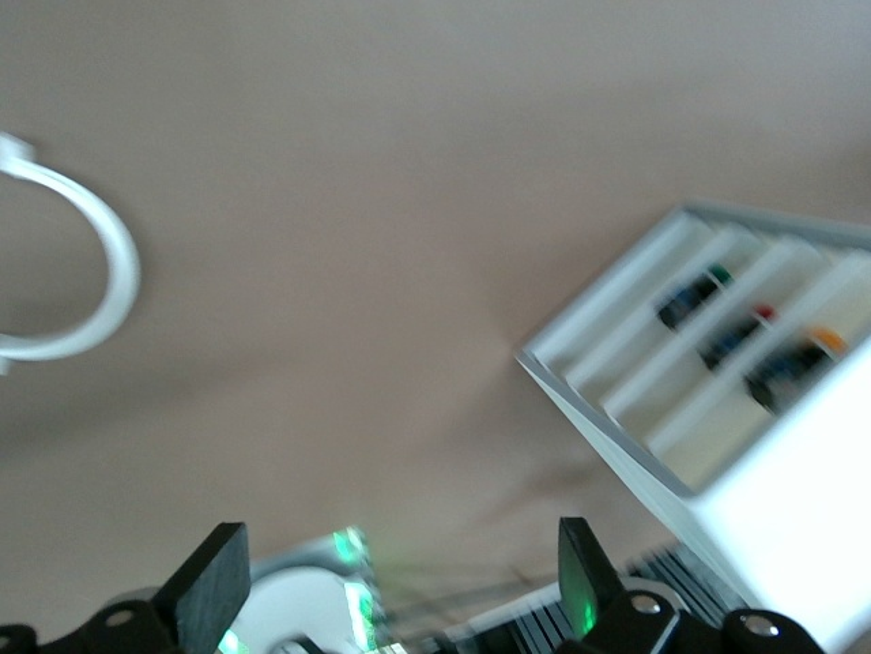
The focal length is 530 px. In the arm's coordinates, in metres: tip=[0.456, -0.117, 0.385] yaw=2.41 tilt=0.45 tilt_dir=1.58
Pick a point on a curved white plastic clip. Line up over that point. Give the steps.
Curved white plastic clip: at (76, 339)
Spot straight below the gripper: (300, 243)
Error right in the picture ≈ -0.204 m
Error up in the picture ≈ -0.065 m
Picture right, in the arm's axes = (cos(yaw), sin(yaw)) = (cos(2.41), sin(2.41)) = (-0.744, 0.668)
Picture up, in the arm's axes = (-sin(yaw), cos(yaw)) = (-0.668, -0.744)
Move = error right · picture right + error up · picture up = -0.204 · (-0.744, 0.668) + (-0.065) · (-0.668, -0.744) = (0.195, -0.088) m
Target = tip + move = (0.456, -0.117) + (0.195, -0.088) = (0.651, -0.205) m
Distance to move = √(0.195² + (-0.088)²) = 0.214 m
Lined up before the move (within 0.02 m)? 0.214 ≥ 0.02, so no
